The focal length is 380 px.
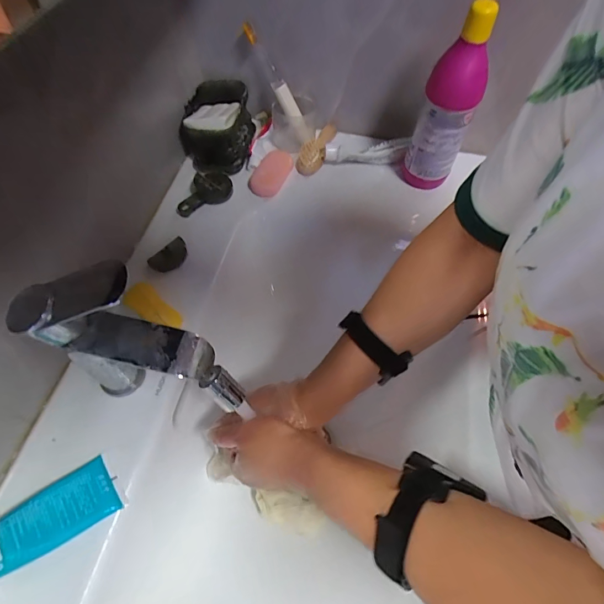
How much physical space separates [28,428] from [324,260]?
43.2 cm

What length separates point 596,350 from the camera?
0.17m

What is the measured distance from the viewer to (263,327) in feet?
1.88

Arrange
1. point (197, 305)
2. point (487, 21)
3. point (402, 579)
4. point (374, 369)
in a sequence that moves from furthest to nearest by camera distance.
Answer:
point (197, 305), point (487, 21), point (374, 369), point (402, 579)

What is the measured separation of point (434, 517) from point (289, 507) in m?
0.25

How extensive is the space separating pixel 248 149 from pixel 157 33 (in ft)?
0.65

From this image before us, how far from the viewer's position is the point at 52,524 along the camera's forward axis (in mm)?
358

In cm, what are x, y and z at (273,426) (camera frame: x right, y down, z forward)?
(-2.8, 12.0, 36.9)

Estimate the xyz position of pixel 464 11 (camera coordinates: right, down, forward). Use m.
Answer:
(0.221, -0.396, 0.521)

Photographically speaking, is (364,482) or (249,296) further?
(249,296)

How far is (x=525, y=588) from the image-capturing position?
8.63 inches

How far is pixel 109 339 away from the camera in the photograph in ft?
1.08

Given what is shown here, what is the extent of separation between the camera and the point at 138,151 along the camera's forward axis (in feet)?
1.90

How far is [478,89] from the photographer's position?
470mm

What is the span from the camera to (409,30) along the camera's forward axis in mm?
530

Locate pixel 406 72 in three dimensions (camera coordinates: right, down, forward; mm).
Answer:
(159, -349, 582)

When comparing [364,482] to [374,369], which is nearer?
[364,482]

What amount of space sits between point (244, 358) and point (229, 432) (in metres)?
0.17

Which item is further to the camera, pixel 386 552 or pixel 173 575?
pixel 173 575

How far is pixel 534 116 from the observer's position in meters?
0.24

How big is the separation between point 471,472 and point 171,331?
34.6 centimetres

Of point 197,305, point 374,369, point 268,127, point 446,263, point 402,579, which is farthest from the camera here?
point 268,127

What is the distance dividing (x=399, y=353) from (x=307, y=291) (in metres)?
0.25
